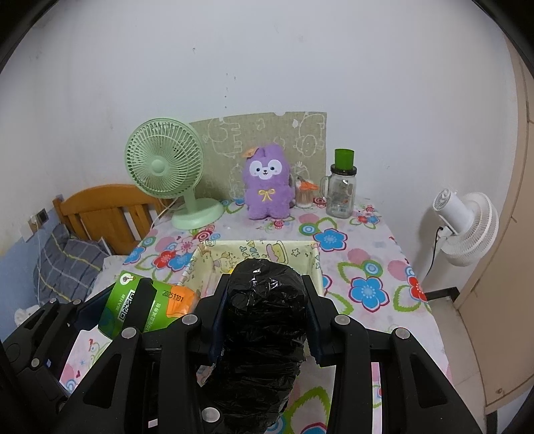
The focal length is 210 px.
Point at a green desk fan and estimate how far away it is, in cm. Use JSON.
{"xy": [164, 156], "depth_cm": 40.8}
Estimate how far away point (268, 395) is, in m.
0.07
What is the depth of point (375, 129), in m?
0.53
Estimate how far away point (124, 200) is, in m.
0.72
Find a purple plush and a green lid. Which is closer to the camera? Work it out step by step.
Purple plush: at (269, 195), depth ≈ 54.9 cm
Green lid: at (343, 157), depth ≈ 46.9 cm
Compare the depths: 46.9 < 54.9
Closer: green lid
